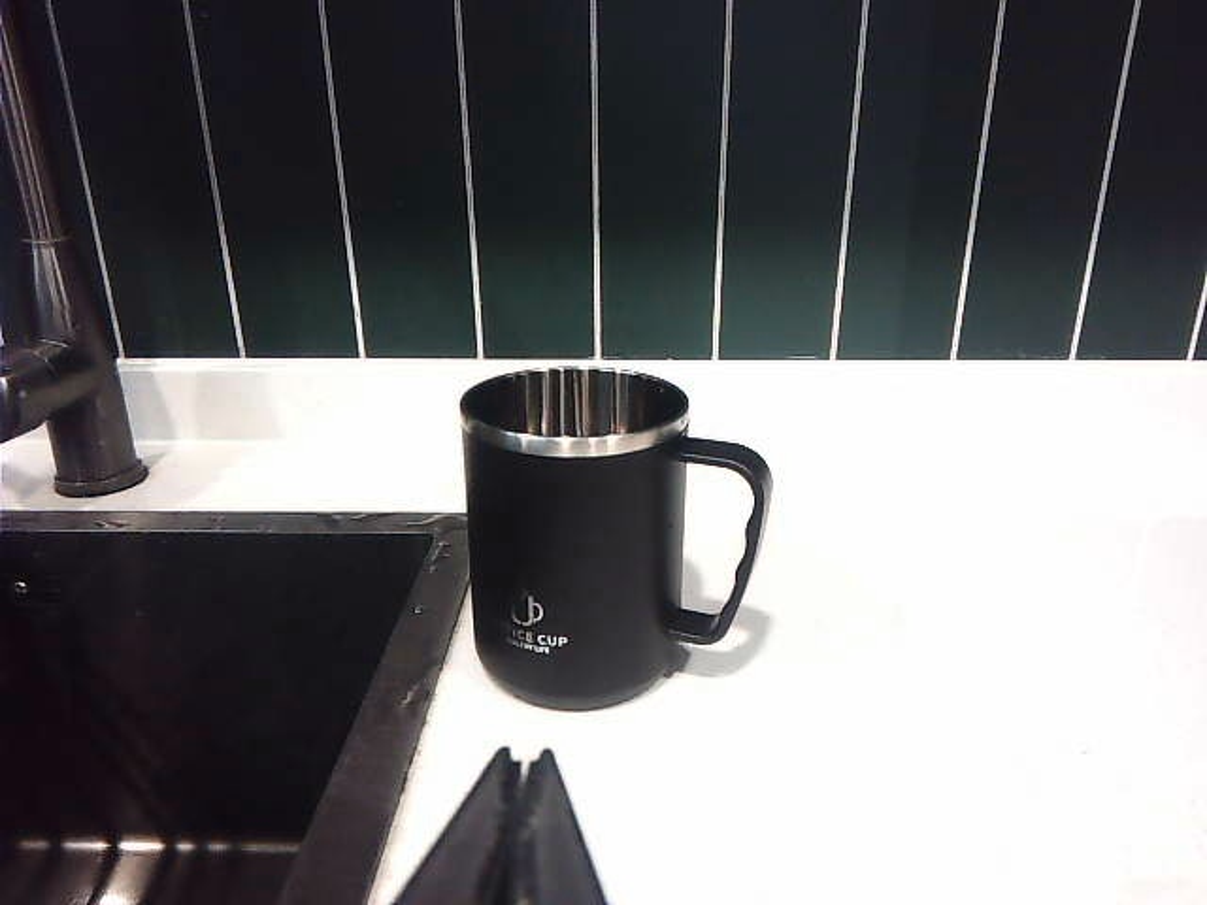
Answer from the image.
Prompt: where is the mug relative to the camera? answer as x, y, z in cm, using x right, y down, z forward.
Response: -1.3, 3.6, 28.9

